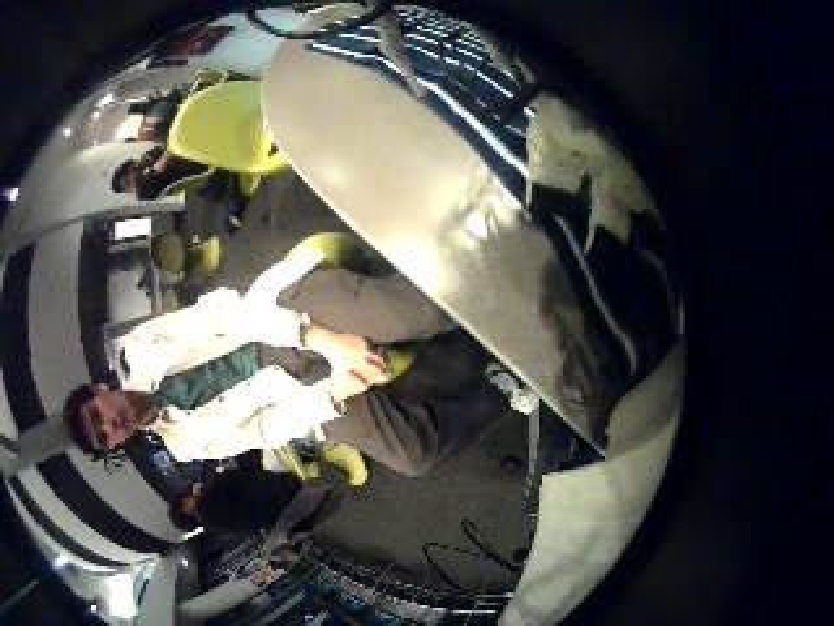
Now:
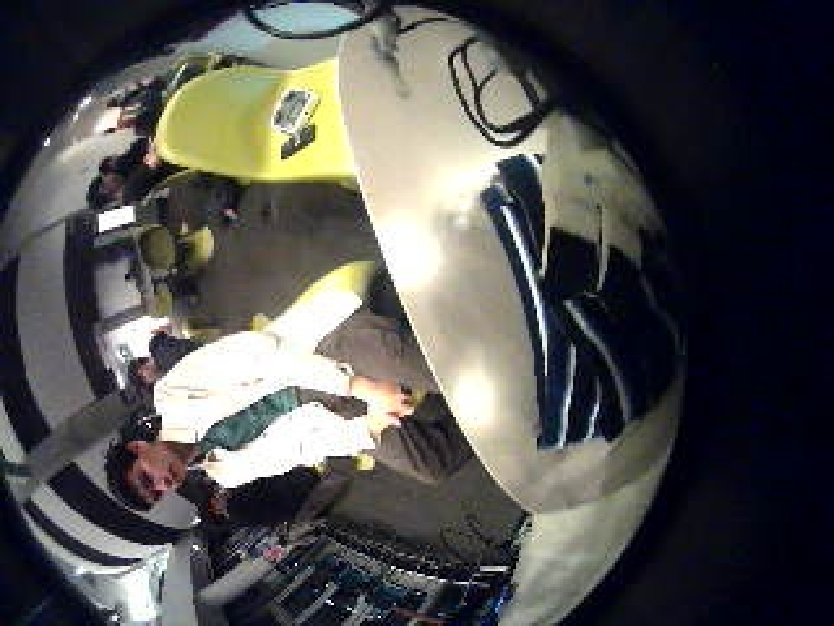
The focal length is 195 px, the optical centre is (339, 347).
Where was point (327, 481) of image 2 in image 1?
[308, 489]
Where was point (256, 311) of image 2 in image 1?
hidden
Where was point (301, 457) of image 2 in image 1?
[260, 434]
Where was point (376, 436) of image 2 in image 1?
[340, 407]
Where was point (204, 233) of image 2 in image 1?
[212, 242]
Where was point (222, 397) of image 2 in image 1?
[180, 345]
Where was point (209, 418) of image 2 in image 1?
[165, 367]
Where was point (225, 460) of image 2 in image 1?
[180, 422]
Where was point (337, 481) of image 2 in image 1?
[319, 490]
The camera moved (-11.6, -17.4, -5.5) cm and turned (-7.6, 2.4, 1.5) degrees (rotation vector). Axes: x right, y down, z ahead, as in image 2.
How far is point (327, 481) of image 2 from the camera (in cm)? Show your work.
Match in image 1: (308, 489)
Lens distortion: too large to triangulate
Depth ≈ 102.1 cm
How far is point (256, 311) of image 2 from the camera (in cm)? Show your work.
Match in image 1: hidden, so can't triangulate
Depth ≈ 168.4 cm
